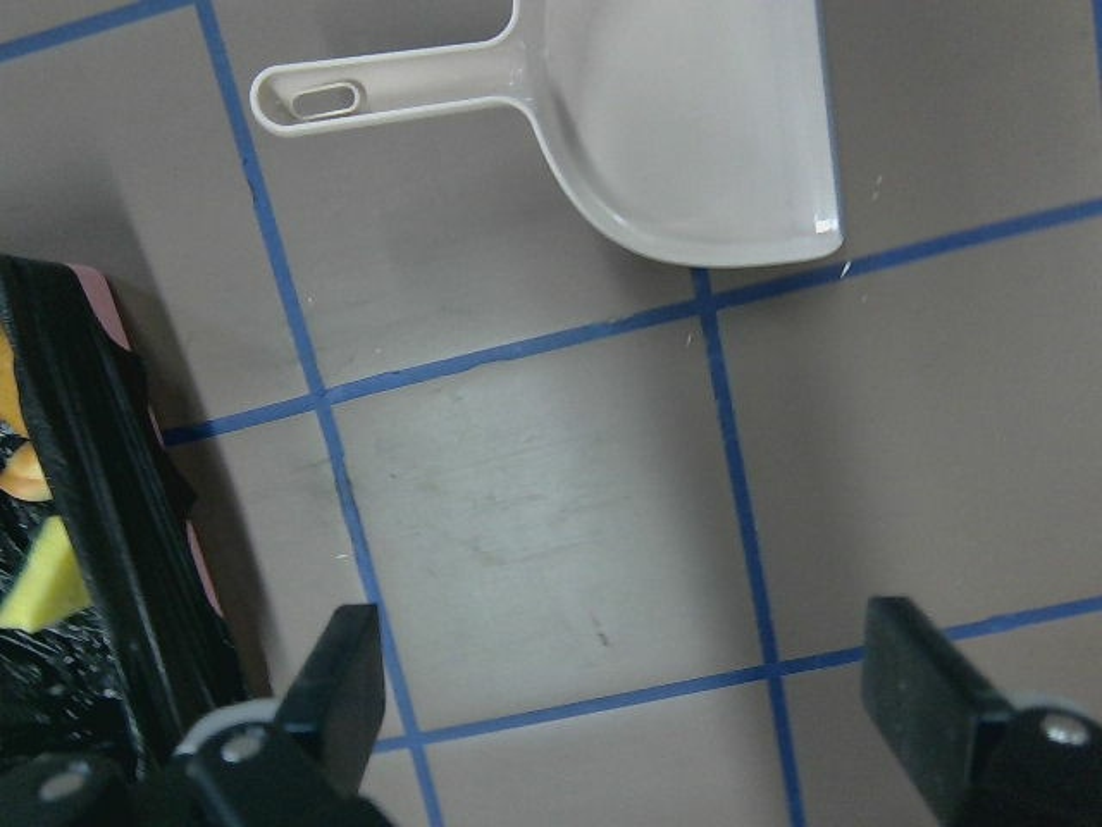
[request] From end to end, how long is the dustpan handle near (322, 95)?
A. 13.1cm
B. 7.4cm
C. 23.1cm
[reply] A. 13.1cm
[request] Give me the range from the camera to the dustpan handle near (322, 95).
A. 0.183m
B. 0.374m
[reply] B. 0.374m
